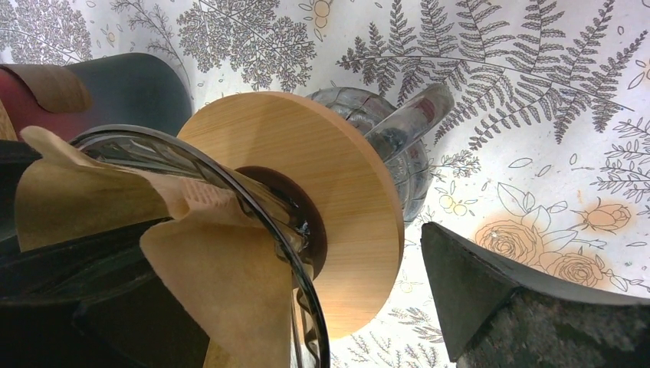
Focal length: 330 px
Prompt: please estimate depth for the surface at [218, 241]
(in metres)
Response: 0.076 metres.

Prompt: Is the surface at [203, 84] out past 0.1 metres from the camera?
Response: Yes.

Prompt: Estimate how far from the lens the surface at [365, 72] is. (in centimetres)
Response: 21.5 centimetres.

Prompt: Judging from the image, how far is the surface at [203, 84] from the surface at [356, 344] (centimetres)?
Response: 25.6 centimetres.

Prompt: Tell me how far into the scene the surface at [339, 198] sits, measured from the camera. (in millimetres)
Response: 127 millimetres.

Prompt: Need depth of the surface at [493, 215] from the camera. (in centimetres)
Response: 21.2 centimetres.

